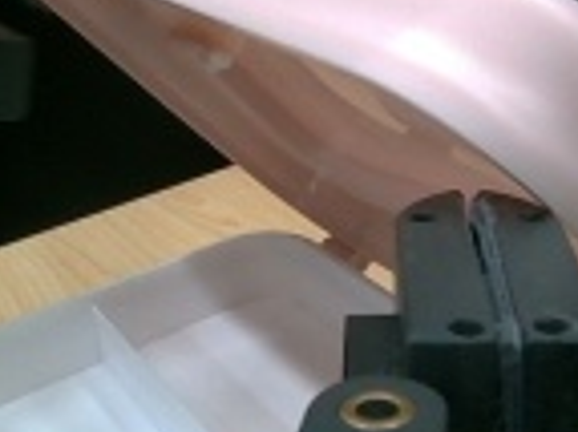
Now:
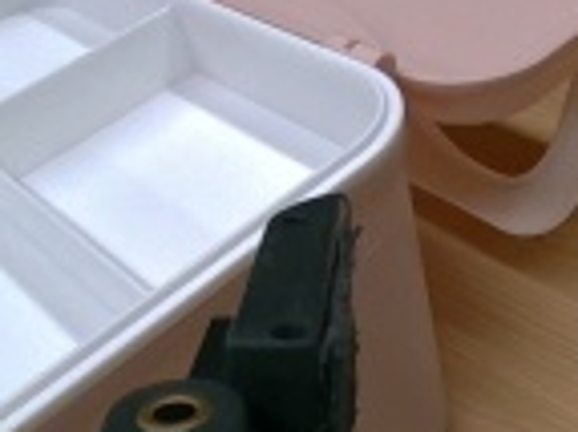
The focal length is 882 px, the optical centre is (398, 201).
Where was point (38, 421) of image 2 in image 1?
out of view
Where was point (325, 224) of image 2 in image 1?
on the gripper
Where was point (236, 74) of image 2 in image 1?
out of view
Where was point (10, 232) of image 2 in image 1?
out of view
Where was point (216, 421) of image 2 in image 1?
on the gripper
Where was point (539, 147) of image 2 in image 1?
out of view
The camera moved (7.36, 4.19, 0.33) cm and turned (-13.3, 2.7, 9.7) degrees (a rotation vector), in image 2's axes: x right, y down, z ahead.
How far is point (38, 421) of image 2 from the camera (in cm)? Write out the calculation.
In image 1: out of view, so can't triangulate
Depth by eye ≈ 15.4 cm
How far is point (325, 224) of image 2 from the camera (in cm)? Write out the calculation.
In image 1: it moves with the camera, so can't triangulate
Depth by eye ≈ 9.3 cm
